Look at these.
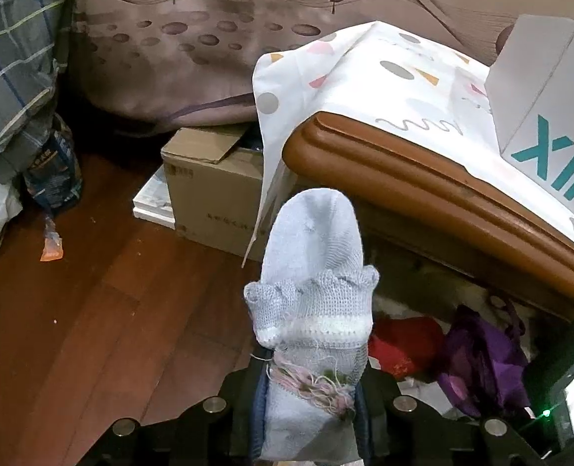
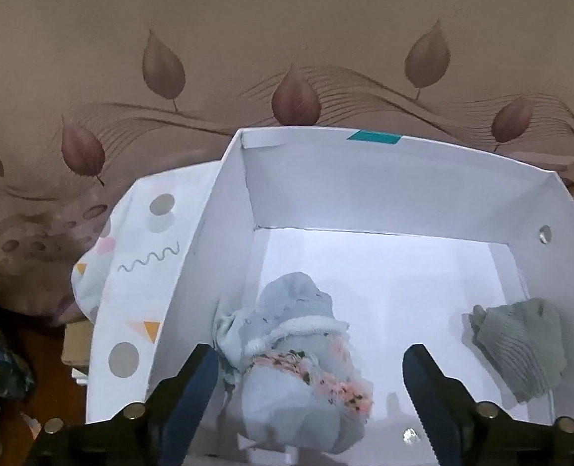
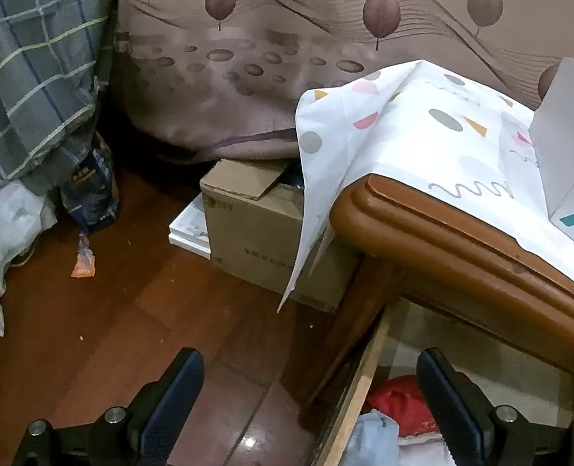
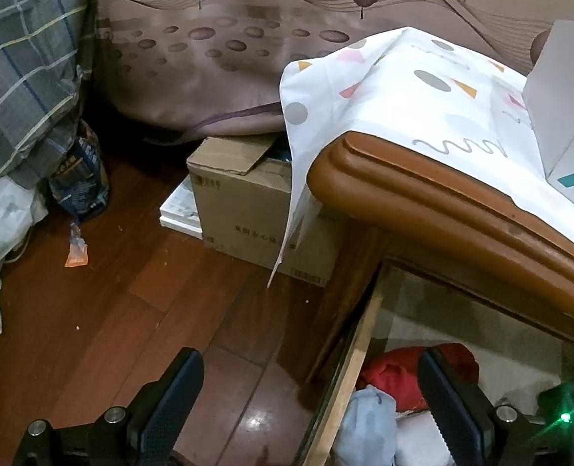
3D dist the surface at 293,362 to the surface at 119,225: 0.55m
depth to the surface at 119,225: 0.71m
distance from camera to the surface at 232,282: 0.63m
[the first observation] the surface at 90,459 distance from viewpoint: 0.05m
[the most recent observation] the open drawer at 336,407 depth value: 0.19m
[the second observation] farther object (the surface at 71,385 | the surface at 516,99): the surface at 71,385
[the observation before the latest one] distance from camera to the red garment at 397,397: 0.22m
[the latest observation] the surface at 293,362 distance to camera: 0.53m
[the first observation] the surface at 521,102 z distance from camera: 0.15m
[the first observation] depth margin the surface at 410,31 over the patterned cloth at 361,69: 0.18m
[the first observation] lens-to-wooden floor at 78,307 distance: 0.53m
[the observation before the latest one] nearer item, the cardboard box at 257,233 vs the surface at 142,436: the surface at 142,436
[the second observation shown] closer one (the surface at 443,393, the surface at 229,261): the surface at 443,393
